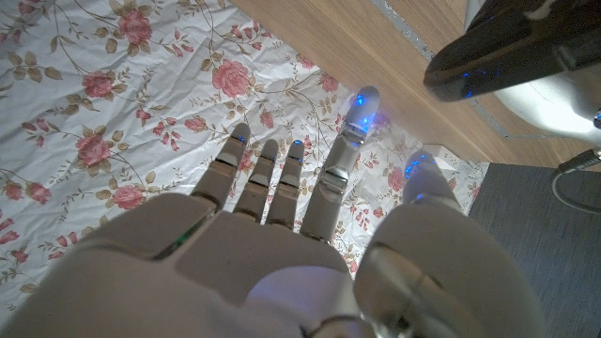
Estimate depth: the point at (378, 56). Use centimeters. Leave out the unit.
45.2
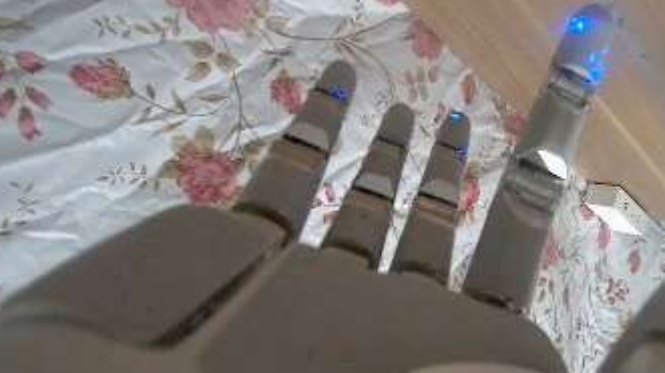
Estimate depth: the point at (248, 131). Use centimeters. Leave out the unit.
53.2
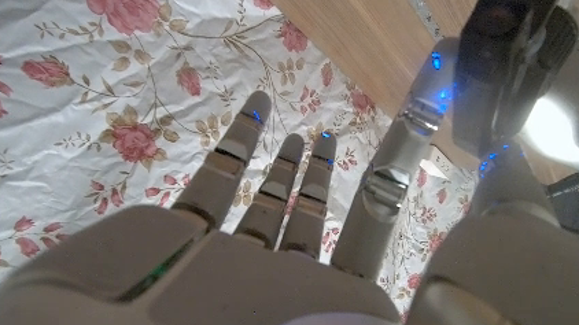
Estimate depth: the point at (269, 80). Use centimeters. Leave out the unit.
57.4
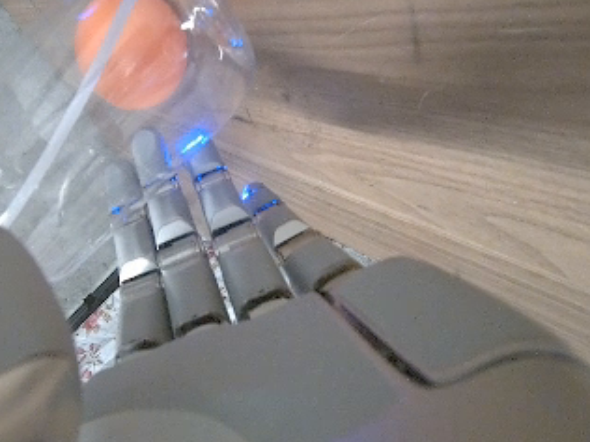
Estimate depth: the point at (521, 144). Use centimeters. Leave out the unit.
18.1
